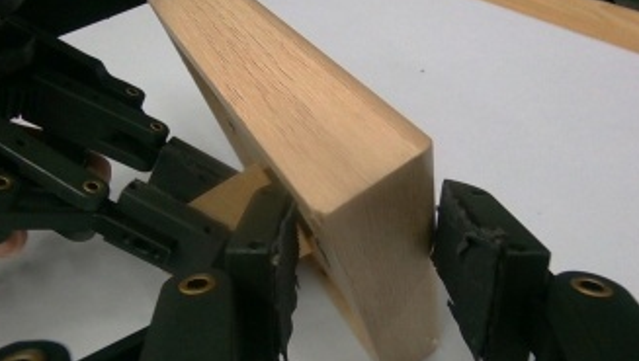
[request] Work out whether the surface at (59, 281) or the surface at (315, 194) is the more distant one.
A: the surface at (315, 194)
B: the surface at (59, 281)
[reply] B
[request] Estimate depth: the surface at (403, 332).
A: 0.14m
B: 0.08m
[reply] A
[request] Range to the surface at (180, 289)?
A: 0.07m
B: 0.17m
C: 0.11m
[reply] A
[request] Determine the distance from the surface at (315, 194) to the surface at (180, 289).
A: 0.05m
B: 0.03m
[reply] B
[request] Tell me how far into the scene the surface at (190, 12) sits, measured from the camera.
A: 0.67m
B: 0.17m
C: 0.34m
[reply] B
